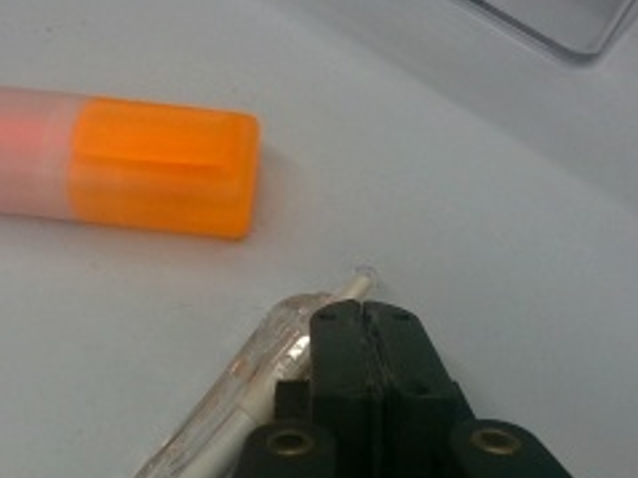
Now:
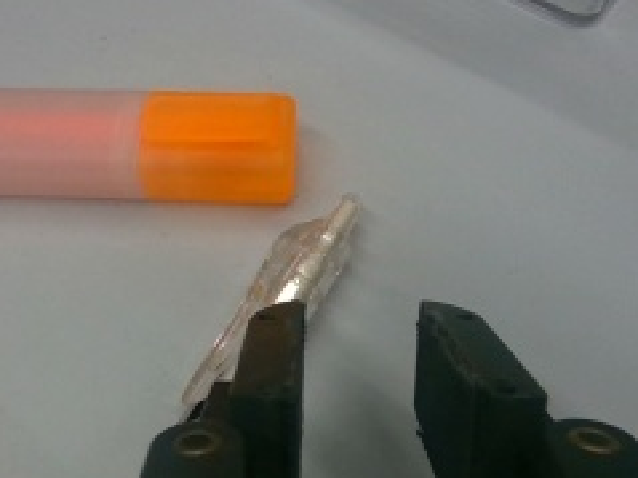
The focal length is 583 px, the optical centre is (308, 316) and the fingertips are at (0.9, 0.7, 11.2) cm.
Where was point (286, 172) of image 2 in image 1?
[243, 203]
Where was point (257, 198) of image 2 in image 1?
[207, 230]
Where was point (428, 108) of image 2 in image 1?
[409, 140]
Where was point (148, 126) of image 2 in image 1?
[83, 138]
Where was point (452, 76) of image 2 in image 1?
[438, 107]
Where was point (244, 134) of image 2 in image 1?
[196, 157]
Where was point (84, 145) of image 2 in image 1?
[4, 153]
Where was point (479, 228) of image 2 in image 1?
[457, 282]
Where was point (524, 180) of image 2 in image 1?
[510, 231]
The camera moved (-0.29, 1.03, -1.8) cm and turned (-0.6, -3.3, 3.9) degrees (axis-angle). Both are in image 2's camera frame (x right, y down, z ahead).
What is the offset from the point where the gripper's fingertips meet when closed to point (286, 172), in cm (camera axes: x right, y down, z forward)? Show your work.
In image 1: (243, 203)
Lens distortion: small
Corrected for the turn = (243, 203) rotated by (0.6, 3.3, -3.9) degrees = (269, 201)
Shift in y = 201 - 172 = 29 px
Pixels from centre = 201 - 316 = -115 px
Depth = (focal length * move down - pixels from centre * move ahead) / shift = (583 * 1.03 - (-115) * (-1.8)) / 29 = (600.49 - 207) / 29 = 393.49 / 29 = 13.6 cm
Right of the camera = (x - centre x) * depth / focal length = (286 - 308) * 13.6 / 583 = -0.5 cm
Down from the camera = (y - centre y) * depth / focal length = (172 - 316) * 13.6 / 583 = -3.4 cm
From the fingertips = (right, down, depth) - fingertips = (-0.5, -3.4, 13.6) - (0.9, 0.7, 11.2) = (-1.4, -4.1, 2.4) cm
If I closed now, would that point be between the fingertips? no
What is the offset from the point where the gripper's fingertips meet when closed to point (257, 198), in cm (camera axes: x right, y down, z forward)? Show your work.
In image 1: (207, 230)
Lens distortion: small
Corrected for the turn = (207, 230) rotated by (0.6, 3.3, -3.9) degrees = (235, 230)
Shift in y = 230 - 198 = 32 px
Pixels from centre = 230 - 316 = -86 px
Depth = (focal length * move down - pixels from centre * move ahead) / shift = (583 * 1.03 - (-86) * (-1.8)) / 32 = (600.49 - 154.8) / 32 = 445.69 / 32 = 13.9 cm
Right of the camera = (x - centre x) * depth / focal length = (257 - 308) * 13.9 / 583 = -1.2 cm
Down from the camera = (y - centre y) * depth / focal length = (198 - 316) * 13.9 / 583 = -2.8 cm
From the fingertips = (right, down, depth) - fingertips = (-1.2, -2.8, 13.9) - (0.9, 0.7, 11.2) = (-2.1, -3.5, 2.7) cm
If I closed now, would that point be between the fingertips? no
